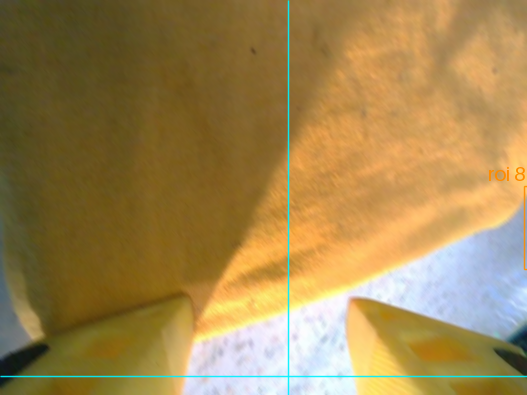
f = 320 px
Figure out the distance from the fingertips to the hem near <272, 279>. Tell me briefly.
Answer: Approximately 1.1 centimeters.
